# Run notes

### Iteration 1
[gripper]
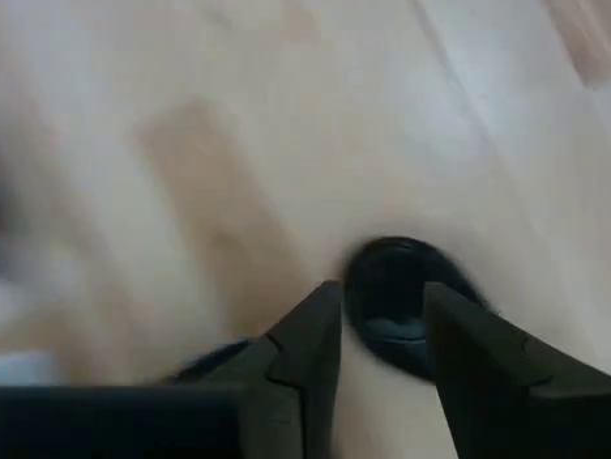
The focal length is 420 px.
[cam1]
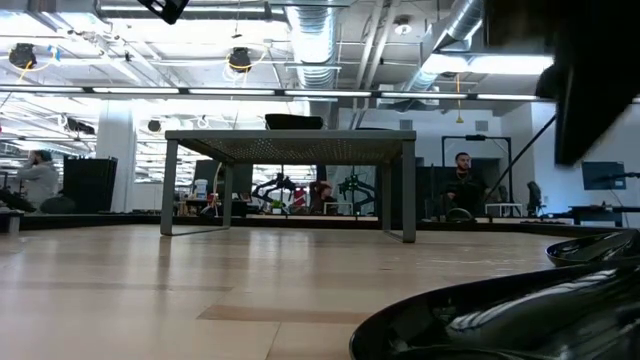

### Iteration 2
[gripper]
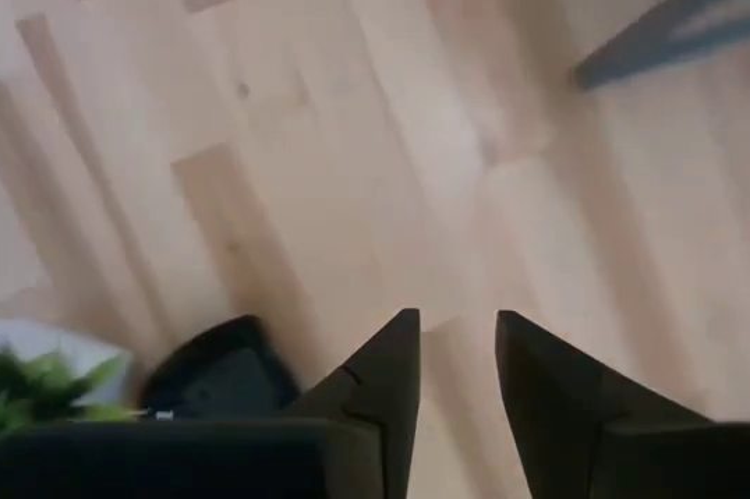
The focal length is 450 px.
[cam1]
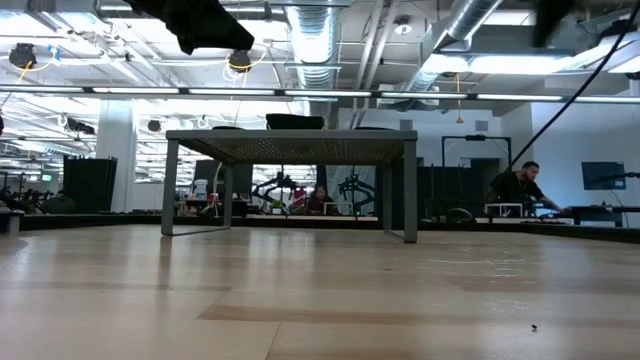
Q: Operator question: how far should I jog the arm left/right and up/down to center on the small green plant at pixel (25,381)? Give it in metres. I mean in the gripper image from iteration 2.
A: left: 0.220, down: 0.095
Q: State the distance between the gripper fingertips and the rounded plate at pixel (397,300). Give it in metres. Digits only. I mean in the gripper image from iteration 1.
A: 0.070
